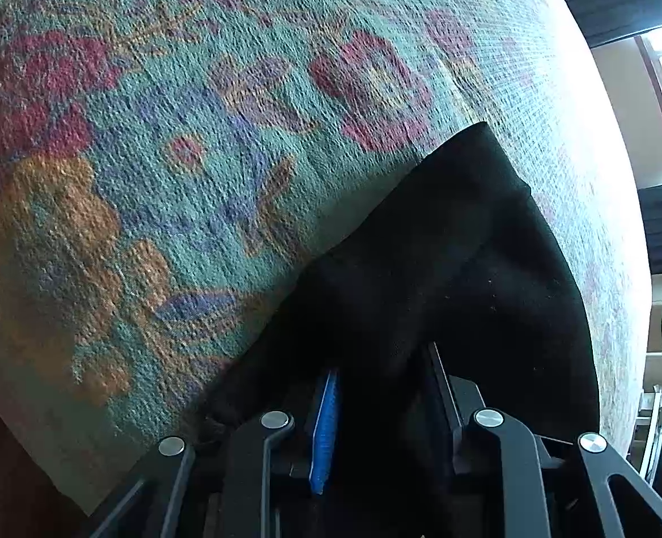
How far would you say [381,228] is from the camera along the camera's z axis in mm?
124

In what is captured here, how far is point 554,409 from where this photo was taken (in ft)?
0.444

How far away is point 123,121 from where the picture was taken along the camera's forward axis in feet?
0.257

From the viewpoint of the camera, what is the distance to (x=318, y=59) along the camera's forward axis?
12.4 cm

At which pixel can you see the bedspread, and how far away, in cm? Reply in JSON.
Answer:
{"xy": [153, 114], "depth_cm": 8.4}

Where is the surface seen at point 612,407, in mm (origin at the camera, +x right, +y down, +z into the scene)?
(487, 253, 425)

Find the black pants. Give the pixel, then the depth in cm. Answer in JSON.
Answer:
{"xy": [437, 255], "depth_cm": 12.4}

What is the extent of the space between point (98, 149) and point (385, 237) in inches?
3.87

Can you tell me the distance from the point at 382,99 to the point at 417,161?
3.4 cm

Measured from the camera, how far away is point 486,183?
0.138 m

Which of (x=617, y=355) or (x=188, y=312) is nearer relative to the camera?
(x=188, y=312)

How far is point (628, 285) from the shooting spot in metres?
0.558

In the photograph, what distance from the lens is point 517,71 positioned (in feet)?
0.846

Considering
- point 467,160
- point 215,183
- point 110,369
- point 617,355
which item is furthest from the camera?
point 617,355

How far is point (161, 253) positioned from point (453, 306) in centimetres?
10.4

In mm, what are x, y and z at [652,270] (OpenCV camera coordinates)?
(2703, 19, 2005)

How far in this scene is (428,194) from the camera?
0.132 metres

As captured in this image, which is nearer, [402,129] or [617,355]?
[402,129]

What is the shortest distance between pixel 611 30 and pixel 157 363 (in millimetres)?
2946
